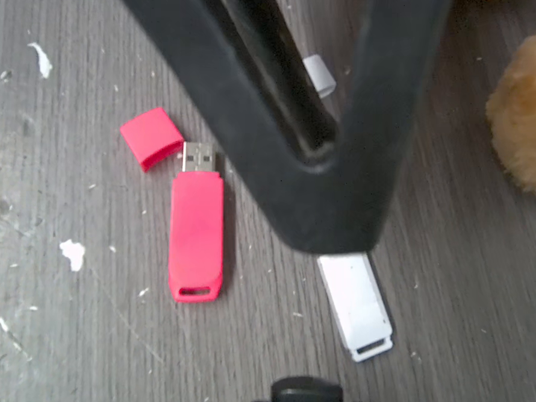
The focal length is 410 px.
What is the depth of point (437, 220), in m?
0.172
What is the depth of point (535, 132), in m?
0.128
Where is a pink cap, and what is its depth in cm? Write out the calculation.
Position in the image: (151, 134)
Edges: (138, 116), (165, 157)
Size in pixels = sqrt((165 - 138)^2 + (157 - 116)^2) = 49 px
Physical size: about 1.8 cm
Depth = focal length * physical size / size in pixels = 410 * 1.8 / 49 = 15.1 cm
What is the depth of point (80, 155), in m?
0.153
